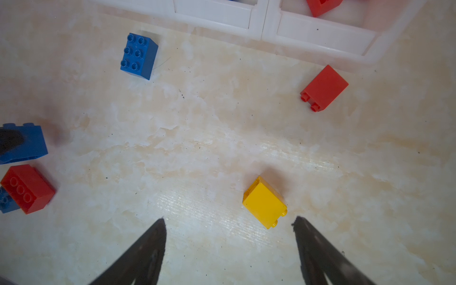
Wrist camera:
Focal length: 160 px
[request] To bring the red square lego at (323, 88) and the gripper together by moving only the gripper, which way should it go in the camera view: right or left?
[reply] right
[request] Pulling the red square lego at (323, 88) toward the side edge of the photo it's farthest from: right or left?
[reply] left
[request] In pixel coordinates with the origin at the top-left and y increasing downward, which has the smaller y value: the red square lego at (323, 88) or the yellow square lego at (265, 202)?
[reply] the red square lego
